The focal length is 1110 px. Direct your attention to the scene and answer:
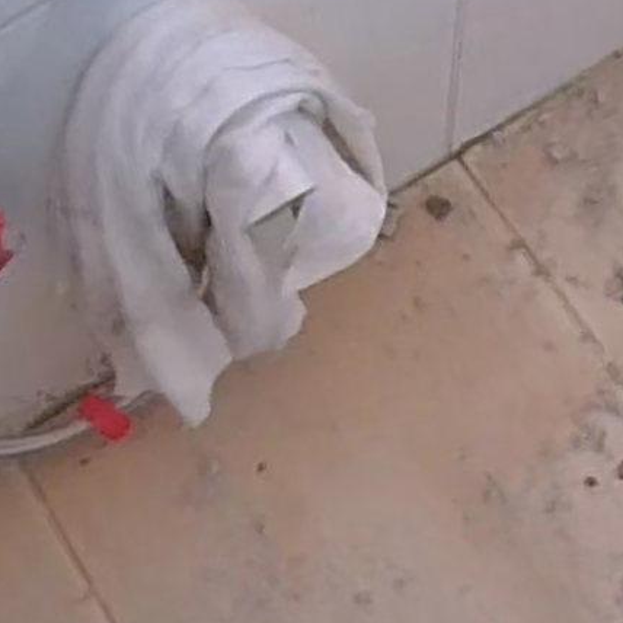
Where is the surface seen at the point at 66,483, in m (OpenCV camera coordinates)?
(-0.132, 0.093, 0.595)

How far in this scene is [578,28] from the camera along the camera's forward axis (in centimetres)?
65.6

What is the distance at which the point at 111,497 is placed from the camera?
592 millimetres

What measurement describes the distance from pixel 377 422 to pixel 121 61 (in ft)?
0.91

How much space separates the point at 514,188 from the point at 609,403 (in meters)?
0.14

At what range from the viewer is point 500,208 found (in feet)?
2.11

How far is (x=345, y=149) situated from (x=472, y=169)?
0.21 metres

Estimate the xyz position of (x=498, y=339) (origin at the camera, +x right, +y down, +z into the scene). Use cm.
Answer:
(10.4, 1.6, 61.3)

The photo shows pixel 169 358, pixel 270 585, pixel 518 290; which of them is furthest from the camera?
pixel 518 290

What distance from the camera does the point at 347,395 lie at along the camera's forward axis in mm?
604

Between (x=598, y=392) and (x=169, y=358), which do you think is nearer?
(x=169, y=358)

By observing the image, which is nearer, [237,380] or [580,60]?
[237,380]

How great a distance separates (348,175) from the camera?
0.45 meters

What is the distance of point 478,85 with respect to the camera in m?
0.61

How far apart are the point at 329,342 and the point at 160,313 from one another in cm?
18.0

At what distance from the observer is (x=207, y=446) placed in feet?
1.95

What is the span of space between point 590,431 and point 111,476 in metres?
0.26

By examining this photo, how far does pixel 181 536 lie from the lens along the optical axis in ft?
1.91

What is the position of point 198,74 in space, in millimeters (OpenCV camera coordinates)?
(-37, -77, 370)

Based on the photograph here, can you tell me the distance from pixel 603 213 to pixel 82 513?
1.113 feet

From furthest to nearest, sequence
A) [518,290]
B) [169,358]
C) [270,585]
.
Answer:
[518,290], [270,585], [169,358]

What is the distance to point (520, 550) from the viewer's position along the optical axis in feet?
1.86

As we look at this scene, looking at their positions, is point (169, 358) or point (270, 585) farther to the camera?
point (270, 585)
